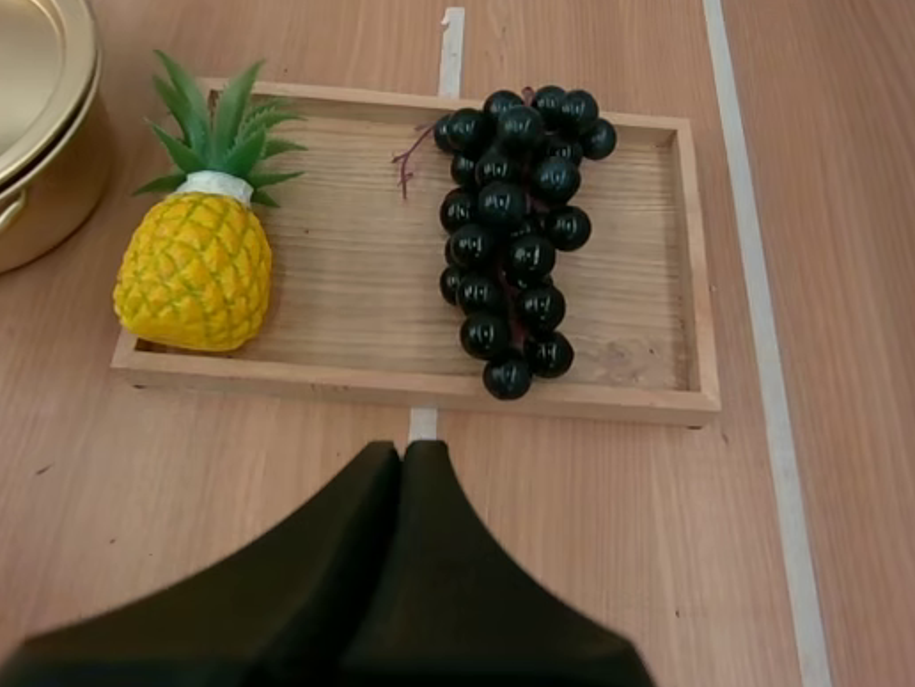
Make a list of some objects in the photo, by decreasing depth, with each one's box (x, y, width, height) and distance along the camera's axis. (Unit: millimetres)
1. wooden tray: [112, 83, 608, 343]; 322 mm
2. black grape bunch: [433, 85, 184, 314]; 309 mm
3. yellow pineapple: [113, 51, 192, 300]; 264 mm

